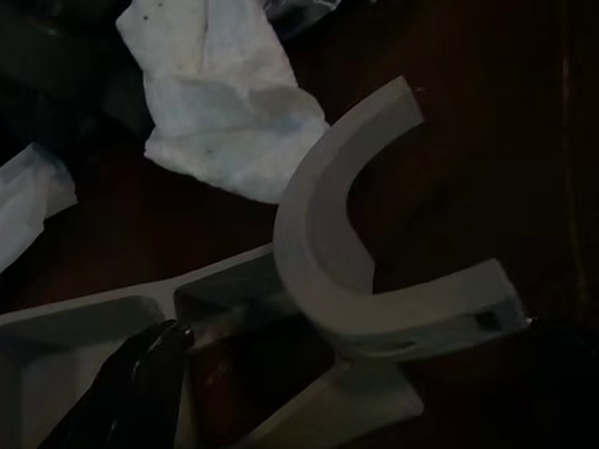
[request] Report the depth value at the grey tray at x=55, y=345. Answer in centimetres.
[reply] Somewhere near 13.7 centimetres.
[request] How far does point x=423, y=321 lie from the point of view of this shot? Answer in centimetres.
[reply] It's about 7.7 centimetres away.
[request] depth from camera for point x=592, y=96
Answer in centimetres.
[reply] Around 13.1 centimetres.
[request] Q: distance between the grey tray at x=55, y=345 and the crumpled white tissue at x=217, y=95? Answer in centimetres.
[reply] Roughly 7.5 centimetres.
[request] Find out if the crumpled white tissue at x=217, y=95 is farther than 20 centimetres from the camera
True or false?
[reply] False
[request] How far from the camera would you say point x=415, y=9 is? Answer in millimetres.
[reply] Close to 166 millimetres.
